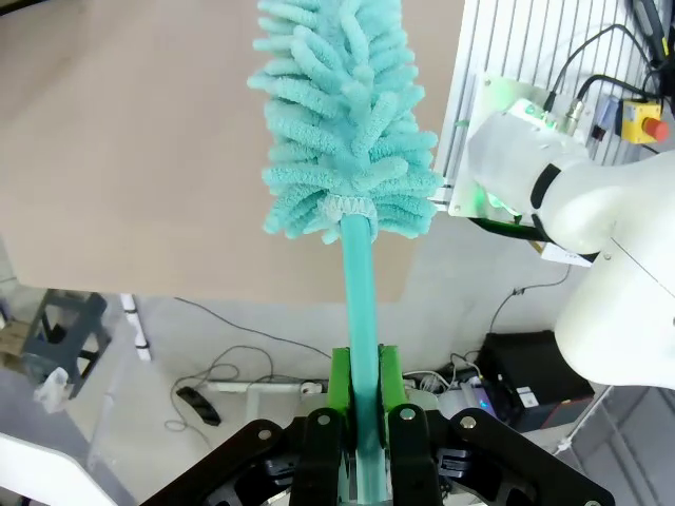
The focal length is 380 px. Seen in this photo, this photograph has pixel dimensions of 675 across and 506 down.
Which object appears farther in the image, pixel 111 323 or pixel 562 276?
pixel 562 276

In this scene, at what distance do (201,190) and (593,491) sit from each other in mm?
435

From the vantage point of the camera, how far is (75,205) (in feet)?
1.31

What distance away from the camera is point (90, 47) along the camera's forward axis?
0.30 metres

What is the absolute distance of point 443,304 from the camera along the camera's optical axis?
5.641 feet

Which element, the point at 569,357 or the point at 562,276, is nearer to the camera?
the point at 569,357

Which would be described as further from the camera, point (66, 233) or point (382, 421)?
point (66, 233)

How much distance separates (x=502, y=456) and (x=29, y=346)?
5.985 ft

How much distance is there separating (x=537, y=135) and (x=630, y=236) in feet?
0.72

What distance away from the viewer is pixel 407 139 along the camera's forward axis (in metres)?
0.13

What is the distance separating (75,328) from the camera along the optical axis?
138.8 cm

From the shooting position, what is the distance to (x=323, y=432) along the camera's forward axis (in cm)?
9.5

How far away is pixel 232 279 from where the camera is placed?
0.49 metres

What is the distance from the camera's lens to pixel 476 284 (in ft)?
5.53

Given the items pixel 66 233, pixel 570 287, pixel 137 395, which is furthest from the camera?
pixel 137 395

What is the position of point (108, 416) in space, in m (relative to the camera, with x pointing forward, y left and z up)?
(1.227, 0.916, -0.624)

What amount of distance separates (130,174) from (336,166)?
14.49 inches

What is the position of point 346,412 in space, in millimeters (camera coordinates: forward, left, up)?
(111, -2, -47)

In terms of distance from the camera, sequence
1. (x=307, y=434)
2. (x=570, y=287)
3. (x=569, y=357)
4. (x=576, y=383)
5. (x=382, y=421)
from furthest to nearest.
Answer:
(x=570, y=287)
(x=576, y=383)
(x=569, y=357)
(x=382, y=421)
(x=307, y=434)

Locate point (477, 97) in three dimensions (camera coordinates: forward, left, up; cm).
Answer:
(50.8, -20.4, 24.0)

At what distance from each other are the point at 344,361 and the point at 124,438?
110.94 inches

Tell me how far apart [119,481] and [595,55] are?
3955 mm

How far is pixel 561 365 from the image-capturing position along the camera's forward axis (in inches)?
67.20
